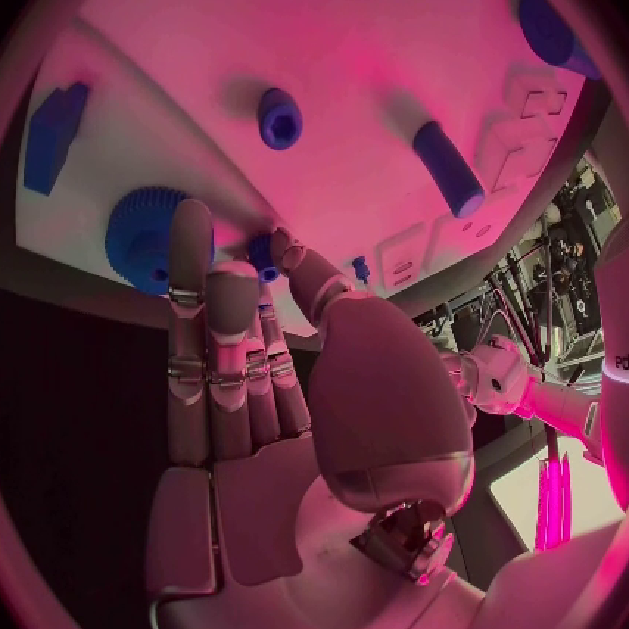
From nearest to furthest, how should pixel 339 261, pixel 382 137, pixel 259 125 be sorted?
pixel 259 125 → pixel 382 137 → pixel 339 261

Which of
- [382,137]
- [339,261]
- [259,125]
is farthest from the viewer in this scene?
[339,261]

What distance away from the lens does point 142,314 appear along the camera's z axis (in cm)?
14.5

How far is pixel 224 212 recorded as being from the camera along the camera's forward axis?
9.3 cm

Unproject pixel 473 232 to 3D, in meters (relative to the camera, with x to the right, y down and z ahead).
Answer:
(0.189, -0.080, 0.185)

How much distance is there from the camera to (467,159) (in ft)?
0.30

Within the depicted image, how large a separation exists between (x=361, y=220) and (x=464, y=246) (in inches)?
7.75

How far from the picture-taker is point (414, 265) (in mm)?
220

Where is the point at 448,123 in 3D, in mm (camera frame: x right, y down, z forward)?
(64, -74, 66)

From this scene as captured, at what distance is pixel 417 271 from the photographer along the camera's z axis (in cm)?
24.1

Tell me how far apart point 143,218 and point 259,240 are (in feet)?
0.22

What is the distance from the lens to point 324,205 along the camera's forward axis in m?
0.10

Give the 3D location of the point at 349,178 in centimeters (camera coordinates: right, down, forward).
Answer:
(1.7, -5.3, 8.9)

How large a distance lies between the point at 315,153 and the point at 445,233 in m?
0.17

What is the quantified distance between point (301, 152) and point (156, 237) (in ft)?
0.23

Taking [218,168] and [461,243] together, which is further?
[461,243]

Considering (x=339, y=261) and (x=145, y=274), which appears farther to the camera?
(x=339, y=261)

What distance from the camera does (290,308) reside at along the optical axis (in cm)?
22.9

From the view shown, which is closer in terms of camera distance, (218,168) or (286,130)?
(286,130)

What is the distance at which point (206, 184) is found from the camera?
7.6 cm

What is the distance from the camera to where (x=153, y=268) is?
7.7cm

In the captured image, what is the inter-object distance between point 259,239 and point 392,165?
0.08 m
